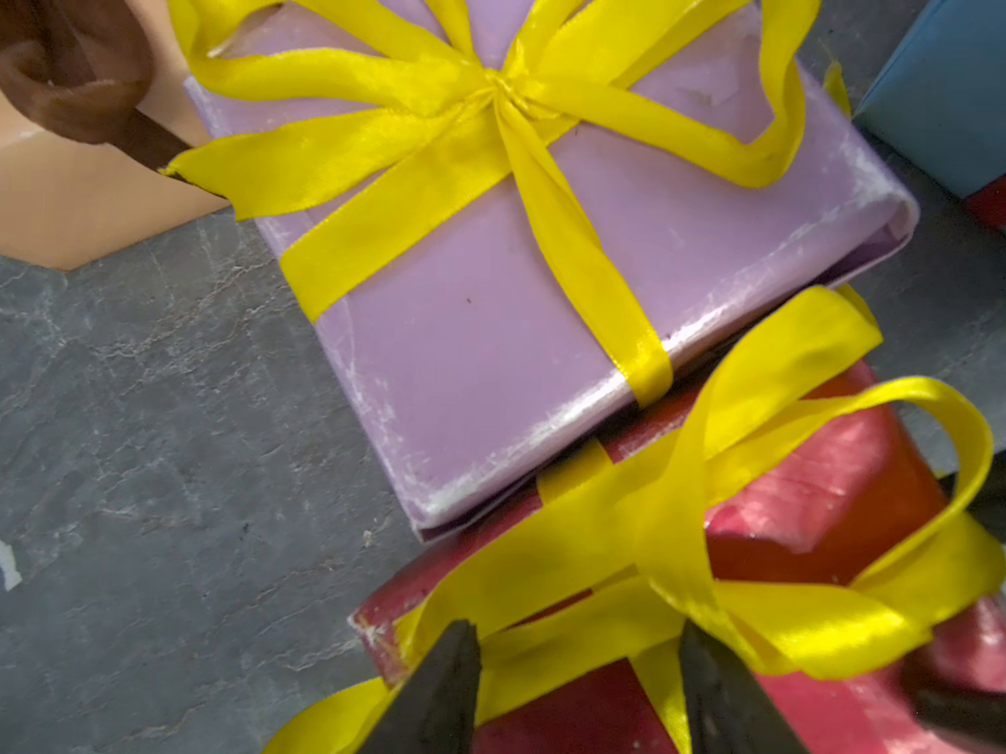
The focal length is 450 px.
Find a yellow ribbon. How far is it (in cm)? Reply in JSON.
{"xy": [850, 632], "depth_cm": 8.4}
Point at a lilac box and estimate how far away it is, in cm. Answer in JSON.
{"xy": [478, 377], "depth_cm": 10.5}
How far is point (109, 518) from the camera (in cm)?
19.0
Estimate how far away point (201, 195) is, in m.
0.186
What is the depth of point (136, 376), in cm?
19.4
